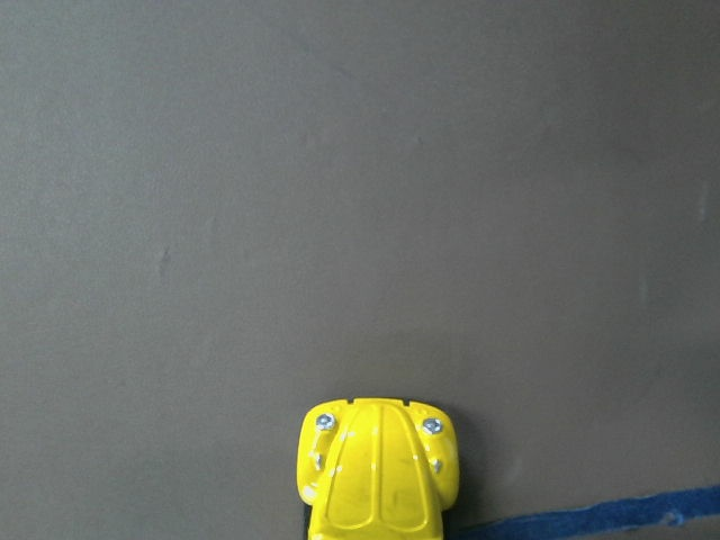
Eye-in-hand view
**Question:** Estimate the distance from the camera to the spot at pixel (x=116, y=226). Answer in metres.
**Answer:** 0.171

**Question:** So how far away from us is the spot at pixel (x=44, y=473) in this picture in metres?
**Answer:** 0.174

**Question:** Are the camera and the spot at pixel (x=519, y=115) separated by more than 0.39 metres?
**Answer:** no

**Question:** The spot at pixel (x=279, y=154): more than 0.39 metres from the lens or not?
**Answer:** no

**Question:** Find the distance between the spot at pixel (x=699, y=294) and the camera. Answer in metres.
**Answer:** 0.165

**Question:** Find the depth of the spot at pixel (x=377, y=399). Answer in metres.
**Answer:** 0.162

